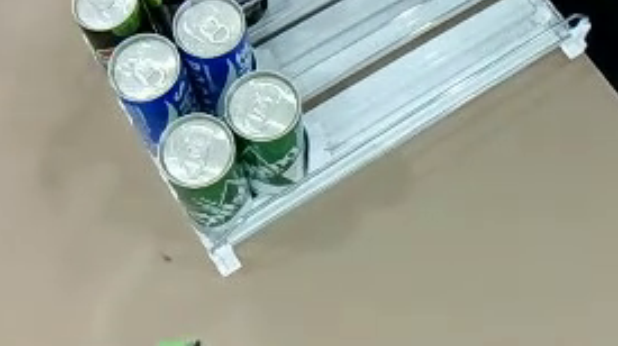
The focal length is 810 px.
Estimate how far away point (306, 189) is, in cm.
65.7
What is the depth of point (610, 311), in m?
0.648
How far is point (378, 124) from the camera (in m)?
0.682
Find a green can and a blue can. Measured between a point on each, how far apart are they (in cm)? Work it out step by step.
Green can: at (264, 104), depth ≈ 53.3 cm
Blue can: at (210, 30), depth ≈ 54.8 cm
Gap in the image plane ≈ 6.7 cm
Depth gap = 54.8 - 53.3 = 1.5 cm
Total distance = √(gap in the image plane² + depth gap²) = √(6.7² + 1.5²) = 6.9 cm
